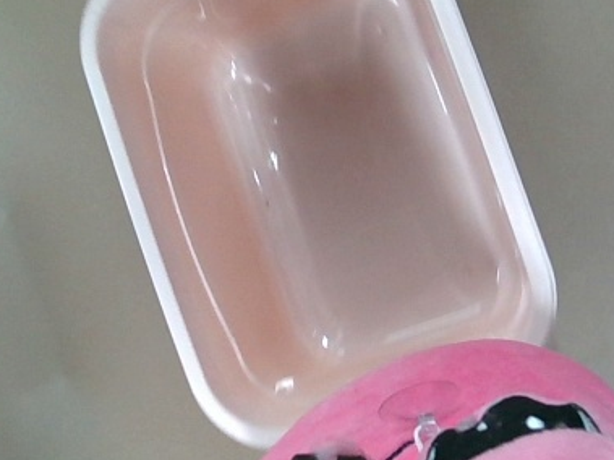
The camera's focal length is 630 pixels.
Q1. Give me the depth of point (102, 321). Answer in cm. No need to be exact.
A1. ~60 cm

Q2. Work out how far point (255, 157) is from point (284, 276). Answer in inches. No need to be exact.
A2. ~4 in

